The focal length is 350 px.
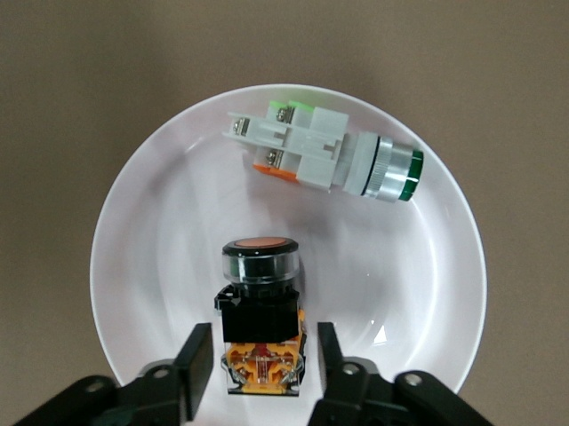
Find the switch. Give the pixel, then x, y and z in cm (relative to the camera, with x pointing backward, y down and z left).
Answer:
[260, 293], at (-14.7, 3.4, 1.1)

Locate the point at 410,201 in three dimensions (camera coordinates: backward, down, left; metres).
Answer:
(-0.162, -0.006, -0.058)

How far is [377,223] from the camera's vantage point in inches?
6.60

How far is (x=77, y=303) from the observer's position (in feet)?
0.63

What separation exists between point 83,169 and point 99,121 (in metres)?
0.03

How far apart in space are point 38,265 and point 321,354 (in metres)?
0.17

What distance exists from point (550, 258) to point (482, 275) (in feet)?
0.14

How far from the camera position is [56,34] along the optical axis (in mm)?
190

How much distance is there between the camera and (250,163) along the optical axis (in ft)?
0.57

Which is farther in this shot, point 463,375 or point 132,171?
point 132,171

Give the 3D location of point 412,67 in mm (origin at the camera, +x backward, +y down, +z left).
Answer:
(-167, -72, -62)

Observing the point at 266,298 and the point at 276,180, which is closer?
the point at 266,298

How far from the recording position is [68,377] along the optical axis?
0.19 m

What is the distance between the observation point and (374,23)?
0.17m

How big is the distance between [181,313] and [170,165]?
78 millimetres

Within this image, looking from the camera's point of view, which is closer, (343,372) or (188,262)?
(343,372)

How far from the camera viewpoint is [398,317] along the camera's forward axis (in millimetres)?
167

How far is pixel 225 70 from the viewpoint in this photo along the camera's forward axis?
179 mm
